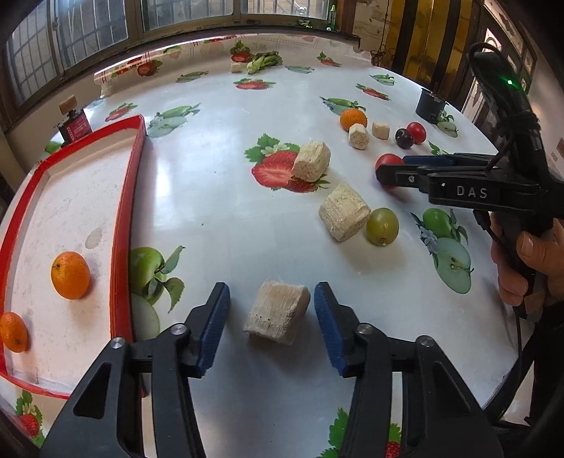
What distance separates the worktop at (219,197) from the camera?
Answer: 0.172 m.
How far from the pale block at (277,313) is the red tray at (124,197)?
Answer: 0.137 m.
Need to know if the pale block at (277,313) is further from the camera than the red tray at (124,197). True or false?
Answer: False.
What distance is pixel (173,286) from the camera at?
Answer: 0.128 m.
I need to know: is pixel (354,184) nearer the camera than pixel (330,354) is? True or false?
Answer: False.
